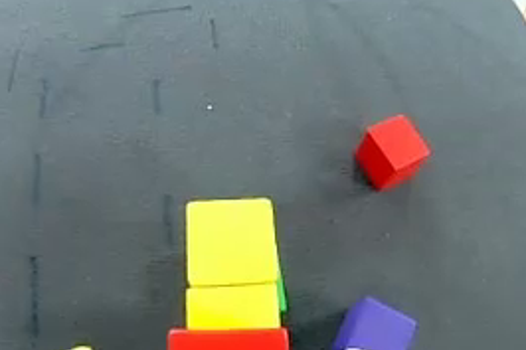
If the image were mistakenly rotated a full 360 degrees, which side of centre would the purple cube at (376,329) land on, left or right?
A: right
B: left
A
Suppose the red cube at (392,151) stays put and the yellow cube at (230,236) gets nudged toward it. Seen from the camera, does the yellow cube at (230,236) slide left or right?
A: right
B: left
A
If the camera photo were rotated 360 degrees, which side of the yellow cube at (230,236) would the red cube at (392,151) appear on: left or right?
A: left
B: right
B
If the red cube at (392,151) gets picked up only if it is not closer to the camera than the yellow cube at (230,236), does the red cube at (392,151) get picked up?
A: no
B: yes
B
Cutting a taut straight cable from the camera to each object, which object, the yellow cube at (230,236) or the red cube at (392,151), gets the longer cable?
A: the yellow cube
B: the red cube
B
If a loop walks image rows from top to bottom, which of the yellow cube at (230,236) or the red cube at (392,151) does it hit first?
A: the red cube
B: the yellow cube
A
